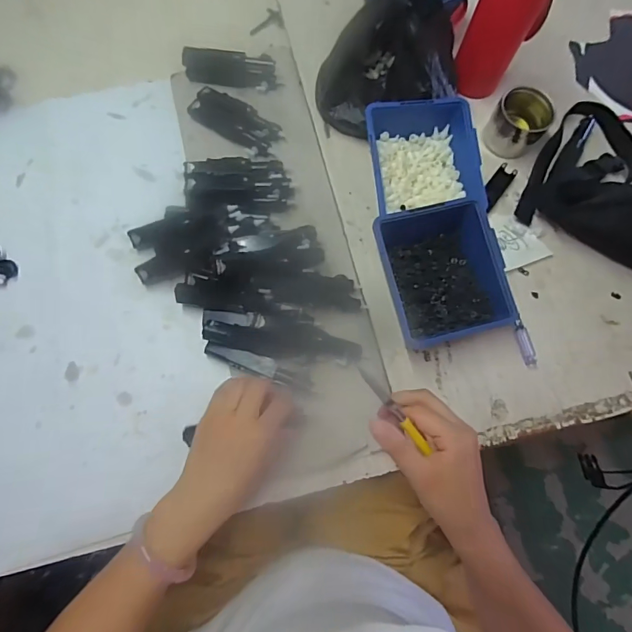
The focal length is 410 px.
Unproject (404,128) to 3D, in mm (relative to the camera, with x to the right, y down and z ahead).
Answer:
(105, -223, 491)

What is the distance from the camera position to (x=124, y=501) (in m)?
0.41

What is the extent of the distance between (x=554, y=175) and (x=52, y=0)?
72.8 centimetres

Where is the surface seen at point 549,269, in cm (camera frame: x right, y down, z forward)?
(27.1, -5.4, 47.9)

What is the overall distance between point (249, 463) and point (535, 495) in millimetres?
996

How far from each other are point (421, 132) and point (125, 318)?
406 mm

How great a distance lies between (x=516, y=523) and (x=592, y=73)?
0.97 metres

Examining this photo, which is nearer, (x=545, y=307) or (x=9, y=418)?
(x=9, y=418)

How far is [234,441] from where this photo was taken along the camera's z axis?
1.149 feet

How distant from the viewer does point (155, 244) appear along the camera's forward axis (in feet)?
1.53

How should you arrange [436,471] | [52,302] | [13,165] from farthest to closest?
[13,165] > [52,302] > [436,471]

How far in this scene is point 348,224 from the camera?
49.0cm

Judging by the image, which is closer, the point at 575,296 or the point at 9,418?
the point at 9,418

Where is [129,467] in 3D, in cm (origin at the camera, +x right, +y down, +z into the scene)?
(-18.9, 15.4, 41.9)

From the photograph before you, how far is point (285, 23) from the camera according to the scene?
0.58 m

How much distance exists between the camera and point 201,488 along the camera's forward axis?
33.8 centimetres

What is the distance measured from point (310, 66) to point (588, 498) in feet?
3.80

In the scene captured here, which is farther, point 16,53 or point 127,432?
point 16,53

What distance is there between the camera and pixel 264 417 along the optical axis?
0.37 metres

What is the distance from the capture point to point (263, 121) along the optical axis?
1.690 feet

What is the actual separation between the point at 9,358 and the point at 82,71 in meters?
0.39

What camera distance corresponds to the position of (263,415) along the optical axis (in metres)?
0.37

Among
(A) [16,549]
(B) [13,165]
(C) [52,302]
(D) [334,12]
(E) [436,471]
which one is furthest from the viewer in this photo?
(D) [334,12]
